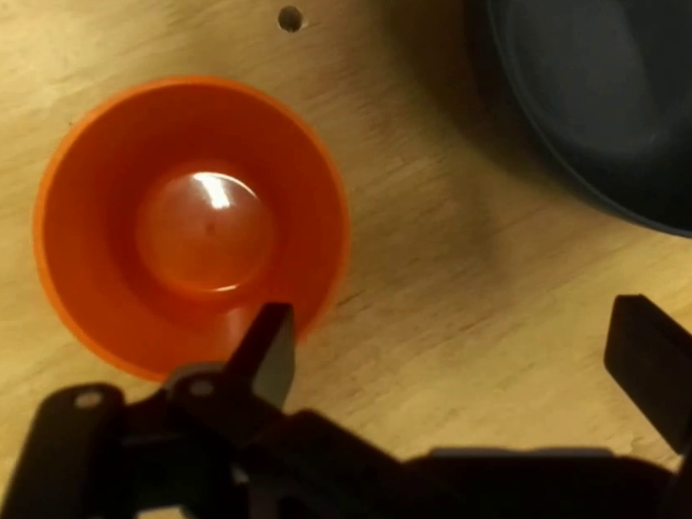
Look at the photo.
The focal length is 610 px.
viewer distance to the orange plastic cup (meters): 0.227
